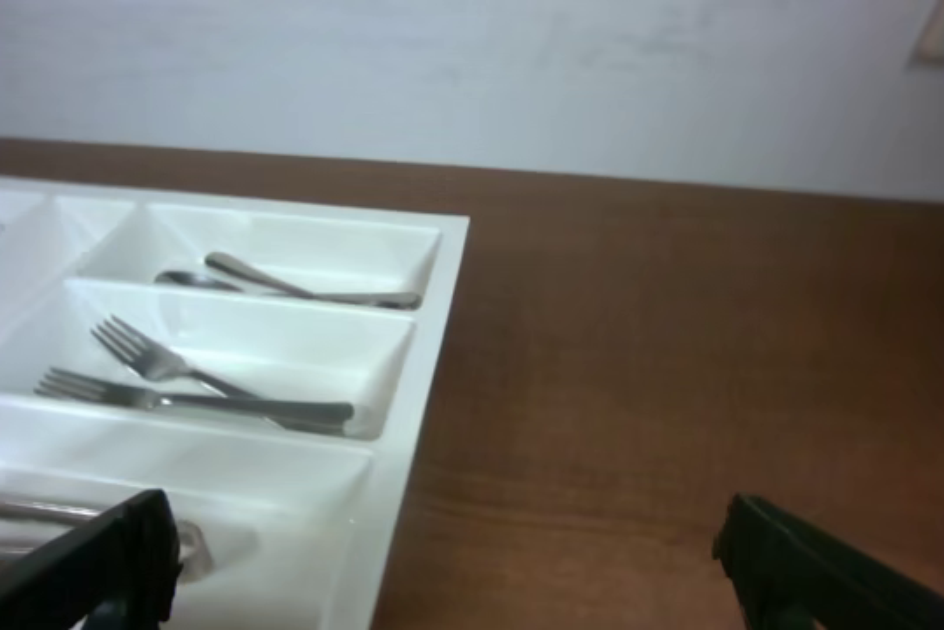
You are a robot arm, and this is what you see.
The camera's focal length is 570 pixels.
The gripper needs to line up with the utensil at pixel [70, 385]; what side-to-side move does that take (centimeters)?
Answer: Roughly 24.1cm left.
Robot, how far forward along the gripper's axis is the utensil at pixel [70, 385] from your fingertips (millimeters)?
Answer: The utensil at pixel [70, 385] is 232mm ahead.
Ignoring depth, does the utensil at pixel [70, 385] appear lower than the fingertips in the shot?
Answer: No.
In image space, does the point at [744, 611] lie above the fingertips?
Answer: No.
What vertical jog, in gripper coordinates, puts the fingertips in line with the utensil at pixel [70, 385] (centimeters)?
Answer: It's 11.9cm down in the gripper's frame.
